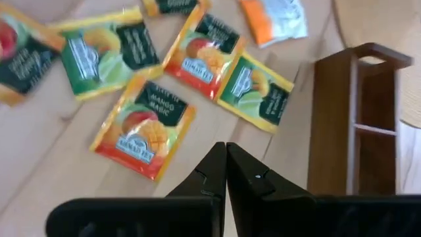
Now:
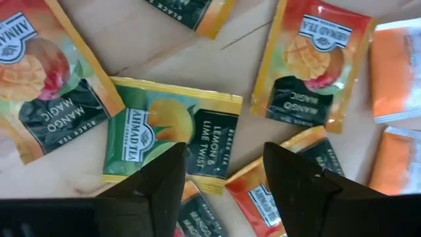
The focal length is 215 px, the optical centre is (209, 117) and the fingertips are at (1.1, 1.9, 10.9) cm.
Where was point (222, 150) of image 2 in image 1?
[146, 44]
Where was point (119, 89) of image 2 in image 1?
[56, 30]
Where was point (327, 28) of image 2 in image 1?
out of view
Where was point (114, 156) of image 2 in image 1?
[76, 78]
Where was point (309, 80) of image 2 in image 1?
out of view
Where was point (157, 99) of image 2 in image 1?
[86, 29]
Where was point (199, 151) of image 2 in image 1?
[131, 50]
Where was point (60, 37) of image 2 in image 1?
out of view
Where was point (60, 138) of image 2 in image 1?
[31, 80]
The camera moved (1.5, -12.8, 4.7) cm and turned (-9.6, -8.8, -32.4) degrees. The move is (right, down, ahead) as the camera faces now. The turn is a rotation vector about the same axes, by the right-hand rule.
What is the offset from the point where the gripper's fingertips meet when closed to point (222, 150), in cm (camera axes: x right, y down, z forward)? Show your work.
Match in image 1: (146, 44)
Lens distortion: small
With the camera's turn undone = (146, 44) rotated by (9.6, 8.8, 32.4) degrees = (237, -11)
Parallax in y = -11 - 150 = -161 px
Pixels from centre = -11 - 117 = -128 px
Depth = (focal length × move down - pixels from centre × move ahead) / parallax = (215 × (-12.8) - (-128) × 4.7) / (-161) = (-2752 - (-601.6)) / (-161) = -2150.4 / (-161) = 13.4 cm
Right of the camera = (x - centre x) × depth / focal length = (222 - 209) × 13.4 / 215 = 0.8 cm
Down from the camera = (y - centre y) × depth / focal length = (150 - 117) × 13.4 / 215 = 2.1 cm
Offset = (right, down, depth) - fingertips = (0.8, 2.1, 13.4) - (1.1, 1.9, 10.9) = (-0.3, 0.2, 2.5) cm
Would closing now pinch that exact spot? no
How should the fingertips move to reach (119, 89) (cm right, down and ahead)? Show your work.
Match in image 1: (56, 30)
Lens distortion: small
With the camera's turn undone = (56, 30) rotated by (9.6, 8.8, 32.4) degrees = (166, -70)
Parallax in y = -70 - 89 = -159 px
Pixels from centre = -70 - 117 = -187 px
Depth = (focal length × move down - pixels from centre × move ahead) / parallax = (215 × (-12.8) - (-187) × 4.7) / (-159) = (-2752 - (-878.9)) / (-159) = -1873.1 / (-159) = 11.8 cm
Right of the camera = (x - centre x) × depth / focal length = (119 - 209) × 11.8 / 215 = -4.9 cm
Down from the camera = (y - centre y) × depth / focal length = (89 - 117) × 11.8 / 215 = -1.5 cm
Offset = (right, down, depth) - fingertips = (-4.9, -1.5, 11.8) - (1.1, 1.9, 10.9) = (-6.0, -3.4, 0.9) cm
Would closing now pinch that exact spot? no
